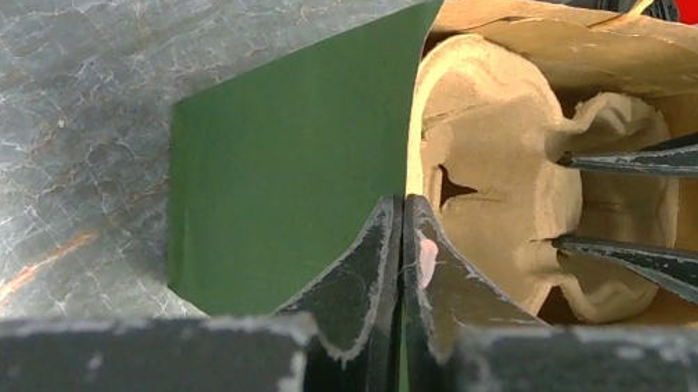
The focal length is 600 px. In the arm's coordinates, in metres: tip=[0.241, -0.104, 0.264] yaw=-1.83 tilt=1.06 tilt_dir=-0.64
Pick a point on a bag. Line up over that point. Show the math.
Bag: at (291, 135)
Where the gripper would land: (306, 195)
Error right in the image ≈ -0.001 m
Error up in the image ≈ 0.019 m
Image right, in the arm's axes = (cos(yaw), sin(yaw)) = (cos(-1.83), sin(-1.83)) = (-0.256, -0.967)
Image up, in the arm's axes = (-sin(yaw), cos(yaw)) = (0.967, -0.256)
Move = error right × image right + error up × image up = -0.001 × (-0.256, -0.967) + 0.019 × (0.967, -0.256) = (0.019, -0.004) m
Target = tip + move = (0.241, -0.104) + (0.019, -0.004) = (0.260, -0.108) m
Distance to move = √(0.019² + (-0.004)²) = 0.019 m
Already lined up (within 0.02 m)? 0.019 < 0.02, so yes
